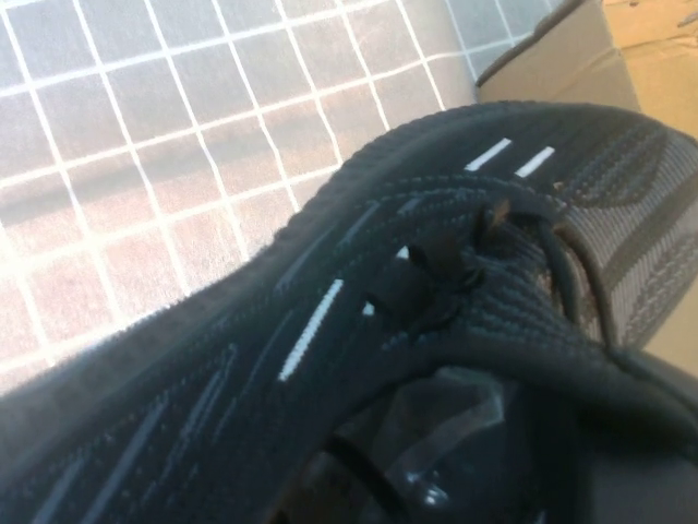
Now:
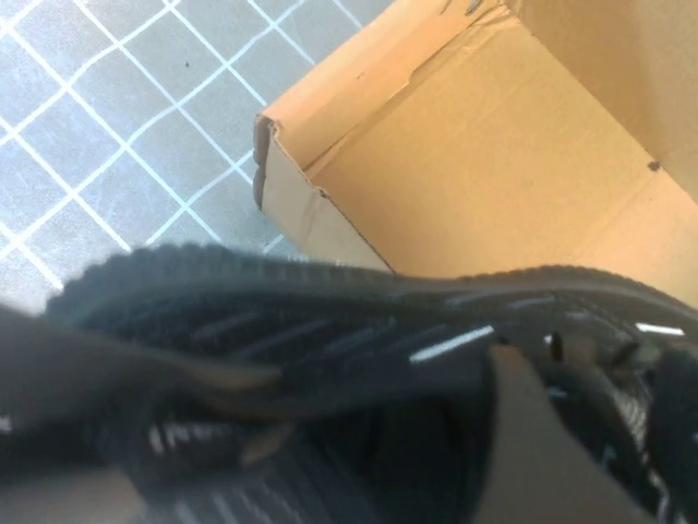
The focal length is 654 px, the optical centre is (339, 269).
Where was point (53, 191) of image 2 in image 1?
[329, 3]
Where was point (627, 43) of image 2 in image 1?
out of view
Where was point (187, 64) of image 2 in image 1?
out of view
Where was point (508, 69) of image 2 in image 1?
[691, 83]
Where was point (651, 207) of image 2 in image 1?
out of view
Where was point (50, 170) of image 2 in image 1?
out of view
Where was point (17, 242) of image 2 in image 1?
[288, 27]
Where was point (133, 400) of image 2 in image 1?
out of view
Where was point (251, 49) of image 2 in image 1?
out of view
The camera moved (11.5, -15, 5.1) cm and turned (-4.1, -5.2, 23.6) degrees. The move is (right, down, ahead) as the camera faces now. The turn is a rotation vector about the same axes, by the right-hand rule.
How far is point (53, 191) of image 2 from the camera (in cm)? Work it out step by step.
Match in image 1: (329, 3)
Lens distortion: small
Without the rotation = (329, 3) rotated by (4.1, 5.2, -23.6) degrees = (269, -35)
Disparity in y = -35 - 191 = -226 px
Pixels from centre = -35 - 269 = -304 px
Depth = (focal length * move down - pixels from centre * move ahead) / disparity = (654 * (-15) - (-304) * 5.1) / (-226) = (-9810 - (-1550.4)) / (-226) = -8259.6 / (-226) = 36.5 cm
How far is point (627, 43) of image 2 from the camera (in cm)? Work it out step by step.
Match in image 1: out of view, so can't triangulate
Estimated depth ~ 35.9 cm
